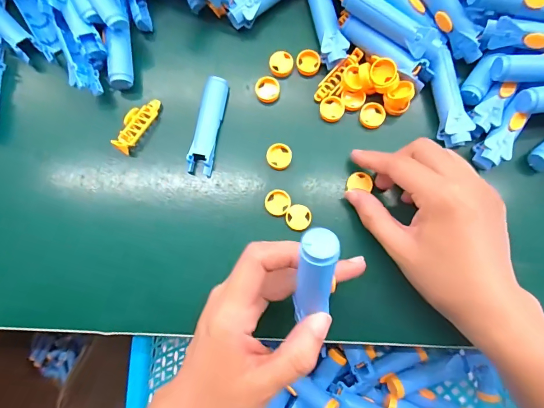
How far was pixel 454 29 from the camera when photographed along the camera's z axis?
0.837ft

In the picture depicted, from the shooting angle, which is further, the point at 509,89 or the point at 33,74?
the point at 33,74

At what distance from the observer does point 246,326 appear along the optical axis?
185 mm

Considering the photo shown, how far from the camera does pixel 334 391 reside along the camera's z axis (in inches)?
12.81

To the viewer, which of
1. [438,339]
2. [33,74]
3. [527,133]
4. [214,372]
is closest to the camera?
[214,372]

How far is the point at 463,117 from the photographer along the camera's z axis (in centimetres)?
25.4

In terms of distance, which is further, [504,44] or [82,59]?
[82,59]

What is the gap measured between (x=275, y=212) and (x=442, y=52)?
176mm

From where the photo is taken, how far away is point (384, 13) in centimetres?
25.0

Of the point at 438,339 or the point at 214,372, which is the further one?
the point at 438,339

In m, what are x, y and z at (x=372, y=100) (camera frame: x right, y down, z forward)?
(0.080, -0.082, 0.275)

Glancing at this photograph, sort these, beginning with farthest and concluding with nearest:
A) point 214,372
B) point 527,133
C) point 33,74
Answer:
point 33,74
point 527,133
point 214,372

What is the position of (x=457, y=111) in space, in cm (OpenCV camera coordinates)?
(13.8, -6.9, 25.5)

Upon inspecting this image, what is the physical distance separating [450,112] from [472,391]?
0.908ft

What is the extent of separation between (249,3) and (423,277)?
24.0cm

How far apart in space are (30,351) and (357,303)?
3.267ft

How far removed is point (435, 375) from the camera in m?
0.323

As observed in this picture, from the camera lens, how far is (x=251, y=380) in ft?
0.597

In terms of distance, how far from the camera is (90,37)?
277 millimetres

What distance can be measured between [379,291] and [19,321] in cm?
29.3

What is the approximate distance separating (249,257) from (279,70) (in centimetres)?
16.9

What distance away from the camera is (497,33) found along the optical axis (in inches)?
9.74

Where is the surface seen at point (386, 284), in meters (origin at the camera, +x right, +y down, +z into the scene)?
(0.091, 0.063, 0.273)
